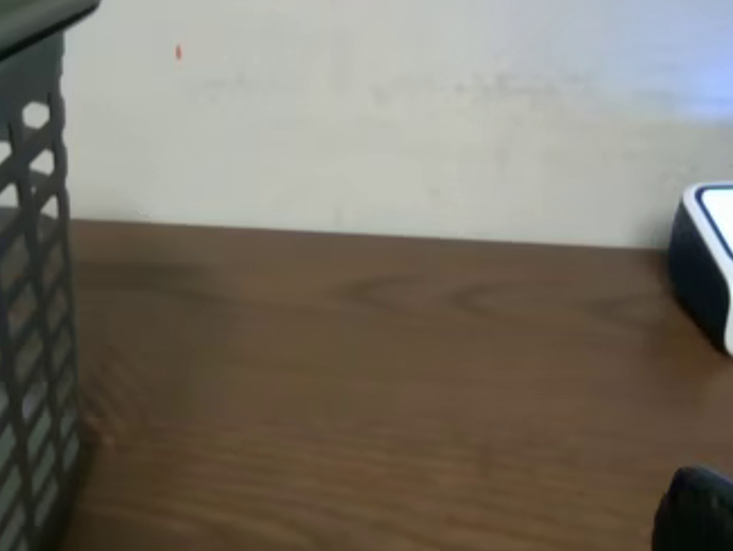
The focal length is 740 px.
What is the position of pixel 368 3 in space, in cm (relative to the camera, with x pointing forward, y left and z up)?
(59.7, -0.1, 22.4)

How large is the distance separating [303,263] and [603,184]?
0.275 metres

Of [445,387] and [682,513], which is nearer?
[682,513]

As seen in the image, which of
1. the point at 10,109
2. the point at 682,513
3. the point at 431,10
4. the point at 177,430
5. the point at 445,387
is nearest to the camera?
the point at 682,513

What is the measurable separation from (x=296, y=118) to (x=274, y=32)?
0.256ft

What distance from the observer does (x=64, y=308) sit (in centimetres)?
34.1

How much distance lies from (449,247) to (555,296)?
112mm

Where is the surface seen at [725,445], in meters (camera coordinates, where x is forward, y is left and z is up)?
(0.480, -0.222, -0.106)

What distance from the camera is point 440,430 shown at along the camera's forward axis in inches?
18.98

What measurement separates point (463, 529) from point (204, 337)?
0.810ft

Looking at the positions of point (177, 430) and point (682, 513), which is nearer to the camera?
point (682, 513)

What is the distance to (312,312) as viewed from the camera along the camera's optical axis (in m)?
0.590

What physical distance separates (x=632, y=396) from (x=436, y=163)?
26.3 cm

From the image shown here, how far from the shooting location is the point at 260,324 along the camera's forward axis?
57.6 cm

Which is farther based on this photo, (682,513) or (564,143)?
(564,143)

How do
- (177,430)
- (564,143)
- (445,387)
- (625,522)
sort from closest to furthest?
(625,522) < (177,430) < (445,387) < (564,143)

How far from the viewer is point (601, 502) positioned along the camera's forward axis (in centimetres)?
43.7

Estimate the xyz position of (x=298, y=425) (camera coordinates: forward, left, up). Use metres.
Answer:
(0.481, 0.045, -0.098)

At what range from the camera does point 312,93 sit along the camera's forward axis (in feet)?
2.099

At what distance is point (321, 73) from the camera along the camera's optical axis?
2.066 ft

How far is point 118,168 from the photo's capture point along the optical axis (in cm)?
69.5

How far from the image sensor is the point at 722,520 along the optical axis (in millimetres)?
87

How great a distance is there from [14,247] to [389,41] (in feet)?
1.304
